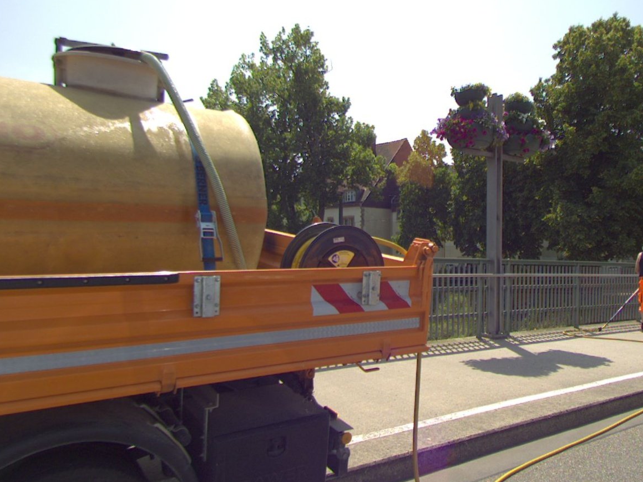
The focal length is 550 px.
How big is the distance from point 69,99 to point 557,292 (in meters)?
9.30

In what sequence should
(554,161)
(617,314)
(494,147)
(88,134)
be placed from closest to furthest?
1. (88,134)
2. (494,147)
3. (617,314)
4. (554,161)

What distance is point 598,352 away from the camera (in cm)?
764

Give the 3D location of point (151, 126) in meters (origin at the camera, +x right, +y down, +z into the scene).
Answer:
(-0.77, -0.50, 2.67)

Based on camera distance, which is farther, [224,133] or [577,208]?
[577,208]

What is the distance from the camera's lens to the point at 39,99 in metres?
2.52

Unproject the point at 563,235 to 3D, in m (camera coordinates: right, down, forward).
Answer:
(12.42, -0.27, 27.06)

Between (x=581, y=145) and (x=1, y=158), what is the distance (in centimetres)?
3120

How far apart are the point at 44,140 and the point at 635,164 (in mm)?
29873

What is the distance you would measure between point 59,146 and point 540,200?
3304cm

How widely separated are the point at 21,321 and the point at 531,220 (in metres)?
38.6

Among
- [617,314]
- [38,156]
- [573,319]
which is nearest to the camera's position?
[38,156]

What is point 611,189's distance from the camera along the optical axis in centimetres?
2809

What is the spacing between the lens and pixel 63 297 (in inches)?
77.3

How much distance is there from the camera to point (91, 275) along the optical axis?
2074 mm

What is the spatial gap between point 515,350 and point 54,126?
687cm

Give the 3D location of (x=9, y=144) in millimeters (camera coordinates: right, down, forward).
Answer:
(-1180, -353, 2273)

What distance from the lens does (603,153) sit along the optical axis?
31.6m

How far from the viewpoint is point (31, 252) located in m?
2.32

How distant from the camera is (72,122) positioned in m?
2.46

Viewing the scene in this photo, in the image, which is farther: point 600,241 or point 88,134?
point 600,241

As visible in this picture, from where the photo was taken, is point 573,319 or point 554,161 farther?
point 554,161

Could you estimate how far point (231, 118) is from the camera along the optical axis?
301 cm
